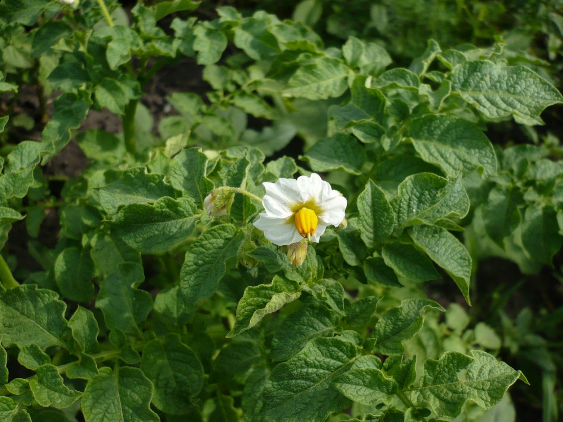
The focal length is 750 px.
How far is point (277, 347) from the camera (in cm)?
30.1
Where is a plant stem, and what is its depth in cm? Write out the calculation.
Position in the image: (130, 126)
Opposite edges: (129, 153), (132, 99)
Size in pixels = sqrt((132 - 129)^2 + (153 - 99)^2) = 54 px
Physical size: about 3.1 cm
Distance = focal length * physical size / size in pixels = 750 * 3.1 / 54 = 43.1 cm
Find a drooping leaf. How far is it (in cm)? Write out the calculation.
Position in the image: (452, 144)
Opposite edges: (408, 125), (495, 163)
Size in pixels = sqrt((495 - 408)^2 + (163 - 125)^2) = 95 px
Physical size: about 4.3 cm
Distance = focal length * physical size / size in pixels = 750 * 4.3 / 95 = 33.9 cm
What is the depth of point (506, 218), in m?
0.390
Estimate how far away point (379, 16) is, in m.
0.536
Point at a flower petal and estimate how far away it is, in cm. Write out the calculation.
Position in the image: (277, 230)
Opposite edges: (256, 220), (300, 240)
Size in pixels = sqrt((300 - 256)^2 + (240 - 220)^2) = 48 px
Physical size: about 1.8 cm
Distance = focal length * physical size / size in pixels = 750 * 1.8 / 48 = 28.1 cm
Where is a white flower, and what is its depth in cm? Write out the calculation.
Position in the image: (299, 210)
Opposite edges: (254, 223), (344, 197)
Size in pixels = sqrt((344 - 254)^2 + (223 - 197)^2) = 94 px
Physical size: about 3.5 cm
Distance = focal length * physical size / size in pixels = 750 * 3.5 / 94 = 27.9 cm
